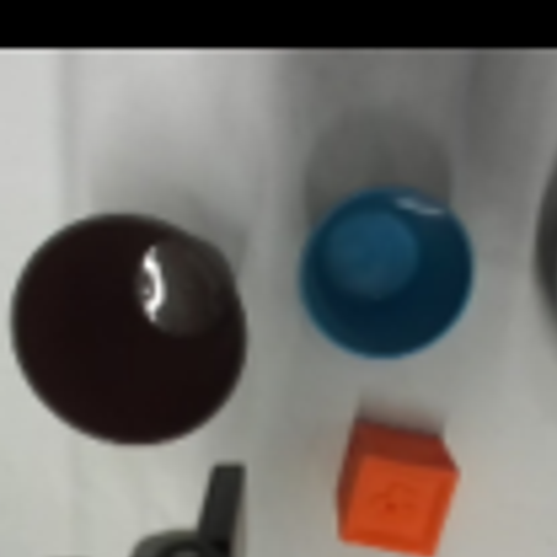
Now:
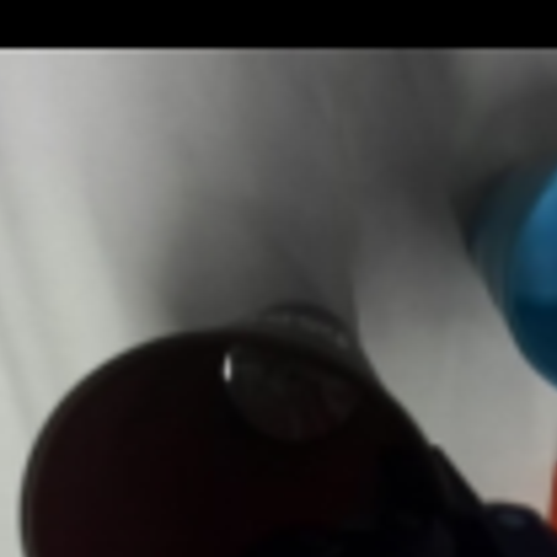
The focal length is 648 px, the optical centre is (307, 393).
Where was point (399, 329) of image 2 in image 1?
[261, 297]
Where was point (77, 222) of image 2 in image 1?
[56, 172]
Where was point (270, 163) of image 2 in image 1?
[195, 165]
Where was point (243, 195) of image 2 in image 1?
[173, 181]
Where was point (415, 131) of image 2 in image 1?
[294, 167]
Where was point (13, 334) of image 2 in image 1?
out of view
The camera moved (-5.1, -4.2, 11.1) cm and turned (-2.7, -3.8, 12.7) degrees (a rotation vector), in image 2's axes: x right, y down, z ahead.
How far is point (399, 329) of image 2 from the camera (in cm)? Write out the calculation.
Match in image 1: (261, 297)
Lens distortion: small
With the camera's turn undone = (261, 297) rotated by (2.7, 3.8, -12.7) degrees = (280, 274)
Parallax in x = 280 − 399 = -119 px
Pixels from centre = 280 − 307 = -27 px
Depth = (focal length × move right − pixels from centre × move ahead) / parallax = (648 × (-5.1) − (-27) × 11.1) / (-119) = (-3304.8 − (-299.7)) / (-119) = -3005.1 / (-119) = 25.3 cm
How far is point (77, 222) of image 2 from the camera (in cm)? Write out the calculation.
Match in image 1: (56, 172)
Lens distortion: small
With the camera's turn undone = (56, 172) rotated by (2.7, 3.8, -12.7) degrees = (56, 199)
Parallax in y = 199 − 222 = -23 px
Pixels from centre = 199 − 393 = -194 px
Depth = (focal length × move down − pixels from centre × move ahead) / parallax = (648 × (-4.2) − (-194) × 11.1) / (-23) = (-2721.6 − (-2153.4)) / (-23) = -568.2 / (-23) = 24.7 cm
